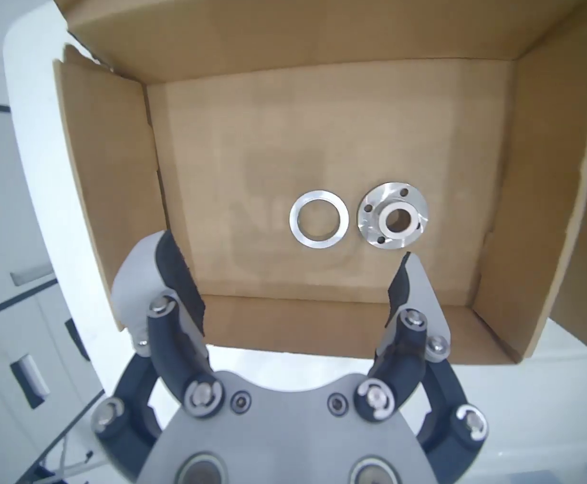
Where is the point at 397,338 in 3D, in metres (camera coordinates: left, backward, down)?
(-0.035, -0.076, 0.032)

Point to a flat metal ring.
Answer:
[317, 219]

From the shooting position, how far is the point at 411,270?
4.14 inches

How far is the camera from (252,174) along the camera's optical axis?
7.84 inches

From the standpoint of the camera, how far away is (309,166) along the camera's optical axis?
191 mm

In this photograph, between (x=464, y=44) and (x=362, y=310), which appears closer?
(x=464, y=44)

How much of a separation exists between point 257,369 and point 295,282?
0.129m

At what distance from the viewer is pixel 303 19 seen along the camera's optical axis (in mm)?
131

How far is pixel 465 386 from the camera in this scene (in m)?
0.238

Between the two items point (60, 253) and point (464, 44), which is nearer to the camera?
point (464, 44)

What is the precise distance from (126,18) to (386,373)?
227 mm

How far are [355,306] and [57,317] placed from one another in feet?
2.032

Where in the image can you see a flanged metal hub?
(393, 216)

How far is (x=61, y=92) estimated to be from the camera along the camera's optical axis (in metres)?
0.134

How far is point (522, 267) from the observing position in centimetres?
15.2

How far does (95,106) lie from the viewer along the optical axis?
153 mm

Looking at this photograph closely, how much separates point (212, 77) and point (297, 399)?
8.82 inches

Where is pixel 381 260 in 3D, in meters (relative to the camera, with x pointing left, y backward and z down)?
(-0.078, -0.205, 0.016)

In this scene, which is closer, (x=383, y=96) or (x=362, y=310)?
(x=383, y=96)
